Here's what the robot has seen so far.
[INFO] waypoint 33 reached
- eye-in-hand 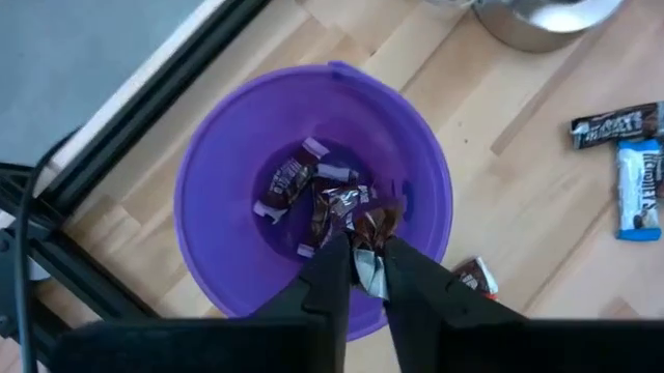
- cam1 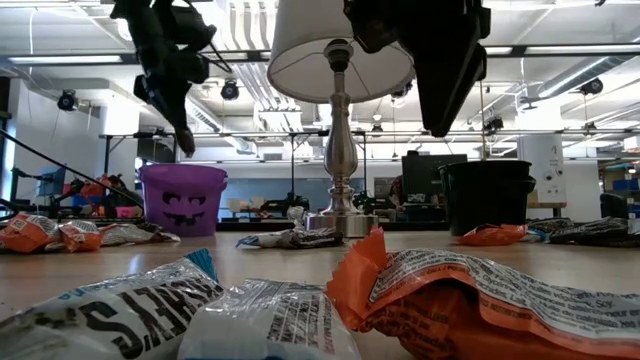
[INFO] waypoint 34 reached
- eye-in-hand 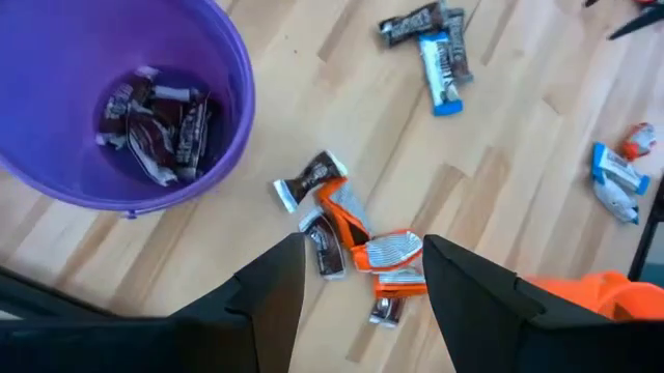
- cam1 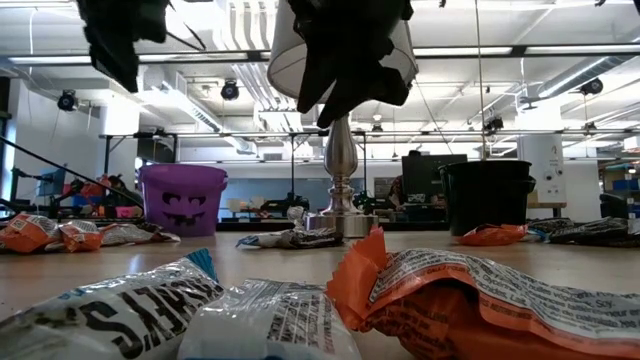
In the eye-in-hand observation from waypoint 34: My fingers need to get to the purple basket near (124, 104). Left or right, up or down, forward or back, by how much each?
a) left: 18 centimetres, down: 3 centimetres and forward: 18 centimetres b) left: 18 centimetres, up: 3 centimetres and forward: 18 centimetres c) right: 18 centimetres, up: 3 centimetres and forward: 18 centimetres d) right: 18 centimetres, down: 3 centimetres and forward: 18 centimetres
b
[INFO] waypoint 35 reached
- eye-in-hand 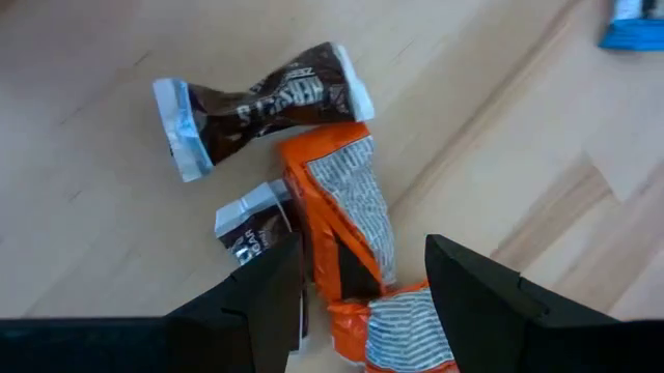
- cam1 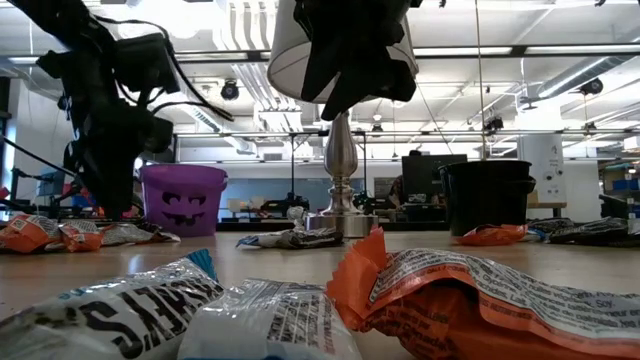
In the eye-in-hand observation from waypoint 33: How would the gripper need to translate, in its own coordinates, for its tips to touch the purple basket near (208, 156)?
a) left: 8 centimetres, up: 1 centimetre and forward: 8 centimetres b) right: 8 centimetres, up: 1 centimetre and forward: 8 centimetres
a
